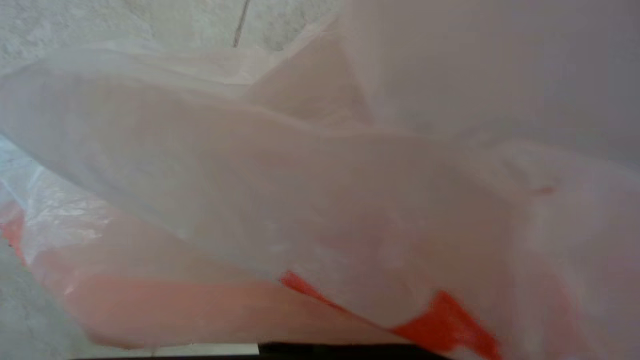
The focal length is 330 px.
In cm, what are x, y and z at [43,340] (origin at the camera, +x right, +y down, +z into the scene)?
(-34.4, 19.6, 40.3)

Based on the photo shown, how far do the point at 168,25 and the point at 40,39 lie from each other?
0.11m

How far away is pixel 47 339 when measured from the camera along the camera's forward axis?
0.40 m

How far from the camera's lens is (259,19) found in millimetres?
293

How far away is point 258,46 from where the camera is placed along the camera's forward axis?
301 mm

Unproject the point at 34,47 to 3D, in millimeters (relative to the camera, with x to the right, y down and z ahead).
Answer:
(-252, -120, 287)

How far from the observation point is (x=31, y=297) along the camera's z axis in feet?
1.25

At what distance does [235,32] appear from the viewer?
0.29 m

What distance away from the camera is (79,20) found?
281 mm

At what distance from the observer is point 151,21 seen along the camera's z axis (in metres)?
0.29

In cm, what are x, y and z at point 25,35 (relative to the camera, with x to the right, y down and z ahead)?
(-25.6, -12.8, 28.3)

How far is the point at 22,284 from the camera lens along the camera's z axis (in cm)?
37.4

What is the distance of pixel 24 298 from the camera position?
38.0cm
